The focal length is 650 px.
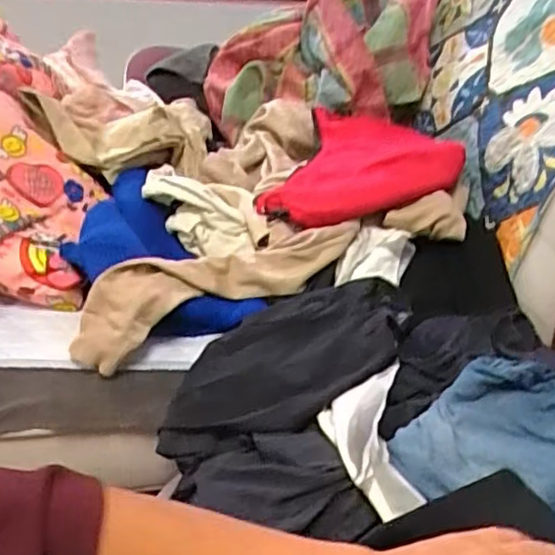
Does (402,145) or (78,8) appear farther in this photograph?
(78,8)

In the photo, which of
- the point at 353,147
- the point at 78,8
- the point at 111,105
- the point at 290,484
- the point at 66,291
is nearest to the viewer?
the point at 290,484

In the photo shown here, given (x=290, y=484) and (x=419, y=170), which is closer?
(x=290, y=484)

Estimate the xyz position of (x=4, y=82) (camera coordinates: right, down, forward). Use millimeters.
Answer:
(-438, -312, 1053)

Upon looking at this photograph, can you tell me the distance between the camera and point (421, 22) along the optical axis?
116.9 centimetres

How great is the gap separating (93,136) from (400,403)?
0.837 meters

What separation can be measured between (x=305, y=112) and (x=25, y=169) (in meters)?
0.504

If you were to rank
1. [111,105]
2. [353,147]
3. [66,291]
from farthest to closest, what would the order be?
[111,105] > [353,147] > [66,291]

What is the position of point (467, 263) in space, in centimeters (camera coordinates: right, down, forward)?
(25.9, -2.0, 88.8)

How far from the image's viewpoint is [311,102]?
3.958 ft

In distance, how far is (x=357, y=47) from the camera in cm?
115.2

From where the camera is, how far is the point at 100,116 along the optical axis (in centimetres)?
123.5

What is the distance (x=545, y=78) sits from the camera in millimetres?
923

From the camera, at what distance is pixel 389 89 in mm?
1174

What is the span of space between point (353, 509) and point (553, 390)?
225mm

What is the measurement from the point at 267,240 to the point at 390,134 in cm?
33.4

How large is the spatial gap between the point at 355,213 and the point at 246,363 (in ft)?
0.998

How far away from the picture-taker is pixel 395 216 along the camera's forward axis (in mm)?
950

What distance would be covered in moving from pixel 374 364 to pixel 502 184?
0.402 meters

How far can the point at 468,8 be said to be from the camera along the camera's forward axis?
114.0cm

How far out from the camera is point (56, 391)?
30.69 inches

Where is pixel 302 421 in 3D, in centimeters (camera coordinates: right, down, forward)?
(2.7, 15.9, 71.4)

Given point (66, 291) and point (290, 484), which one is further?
point (66, 291)
